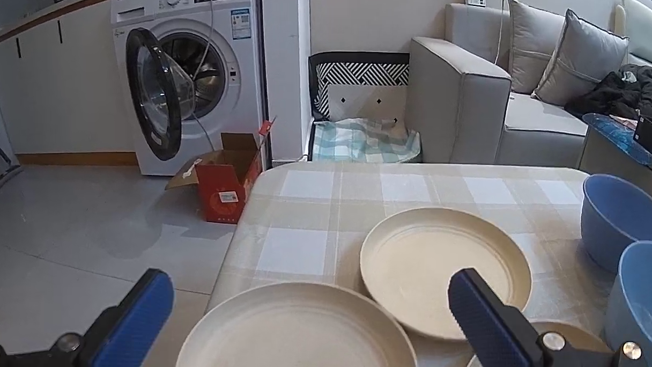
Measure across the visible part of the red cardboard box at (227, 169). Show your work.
Physical size ≈ 35.7 cm
Edges: (201, 204), (266, 121)
Apparent size = √((266 − 201)² + (204 − 121)²) = 105 px
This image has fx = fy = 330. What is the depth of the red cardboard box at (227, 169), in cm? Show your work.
Distance from the camera = focal length × physical size / apparent size = 330 × 35.7 / 105 = 112.2 cm
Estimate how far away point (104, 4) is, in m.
1.08
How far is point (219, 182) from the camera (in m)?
1.04
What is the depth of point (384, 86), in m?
1.69
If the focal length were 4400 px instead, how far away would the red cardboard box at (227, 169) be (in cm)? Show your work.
Distance from the camera = focal length × physical size / apparent size = 4400 × 35.7 / 105 = 1496.0 cm
